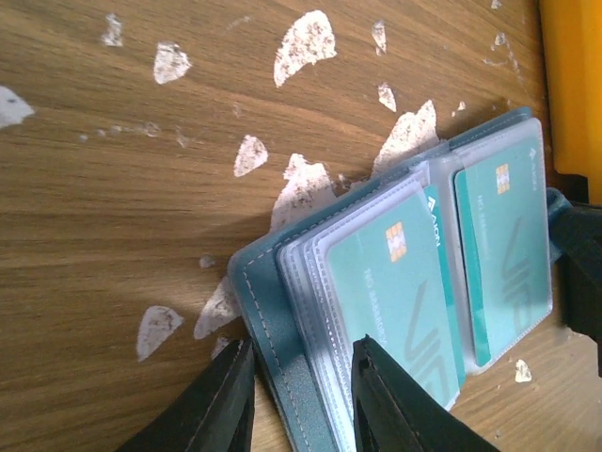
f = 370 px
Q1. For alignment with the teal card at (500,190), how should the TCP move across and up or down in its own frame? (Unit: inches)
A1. right 3.1 inches and up 0.9 inches

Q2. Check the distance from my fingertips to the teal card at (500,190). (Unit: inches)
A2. 4.1 inches

